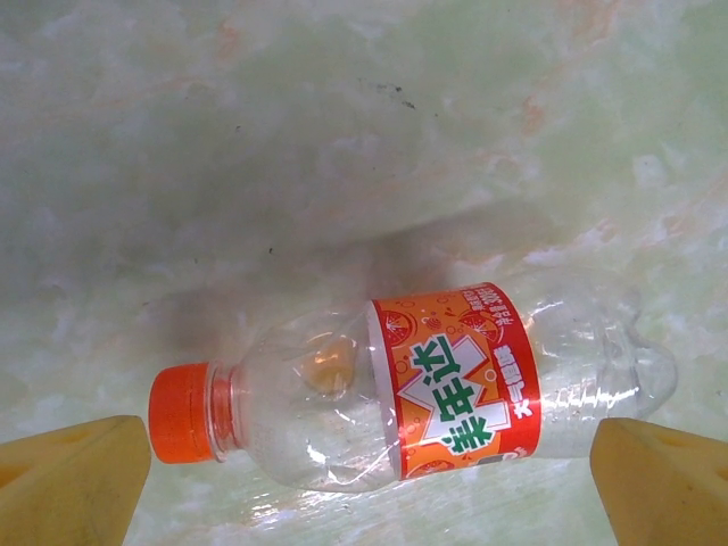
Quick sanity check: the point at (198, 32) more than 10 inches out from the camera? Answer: no
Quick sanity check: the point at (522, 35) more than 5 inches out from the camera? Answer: yes
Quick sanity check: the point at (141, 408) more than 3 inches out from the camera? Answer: yes
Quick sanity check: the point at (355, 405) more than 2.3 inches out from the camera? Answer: yes
